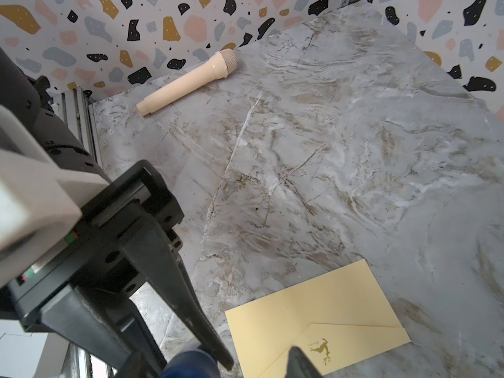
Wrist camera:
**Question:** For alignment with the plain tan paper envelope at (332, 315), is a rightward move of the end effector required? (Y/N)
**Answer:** Y

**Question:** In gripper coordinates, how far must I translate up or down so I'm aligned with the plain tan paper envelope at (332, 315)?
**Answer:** 18.2 cm down

